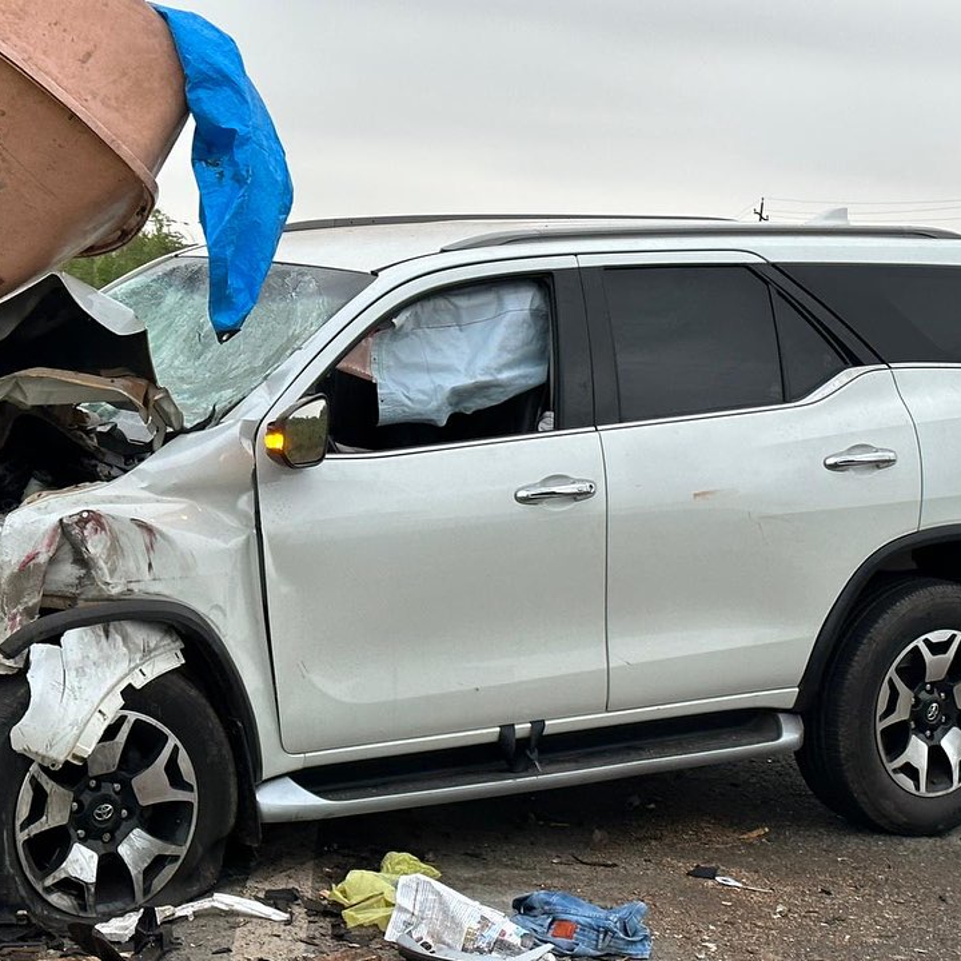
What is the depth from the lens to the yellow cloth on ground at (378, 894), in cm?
443.0
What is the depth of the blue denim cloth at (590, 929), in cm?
439.5
